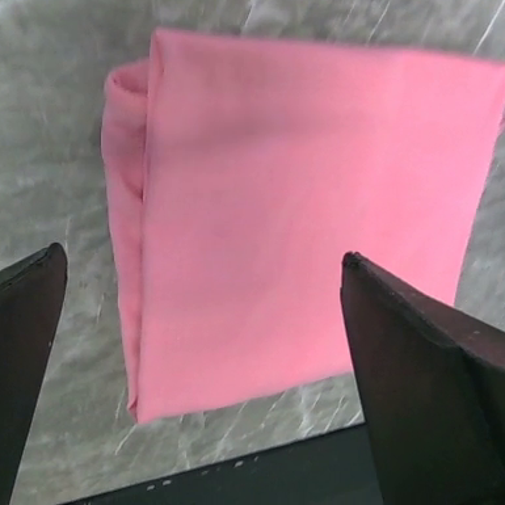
Query: can u tell if the pink cloth at 264,158 is left or right of gripper
Result: Right
Query: Does the TCP fall short of the pink cloth at 264,158 after 5 centimetres along its heading? Answer yes or no.
Result: Yes
